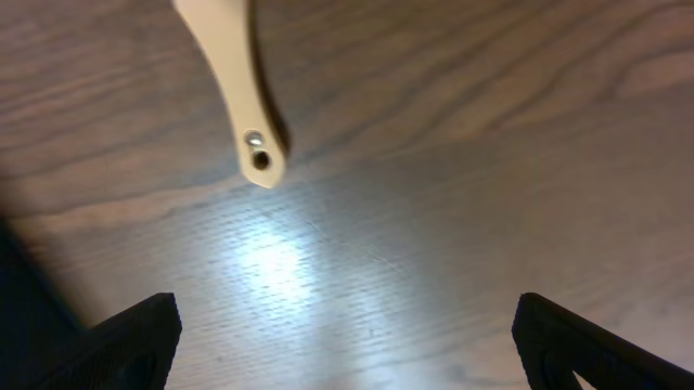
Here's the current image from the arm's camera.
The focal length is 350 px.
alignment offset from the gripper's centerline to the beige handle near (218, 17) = Left 6.0 cm, up 7.8 cm.
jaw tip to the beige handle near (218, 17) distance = 15.0 cm.
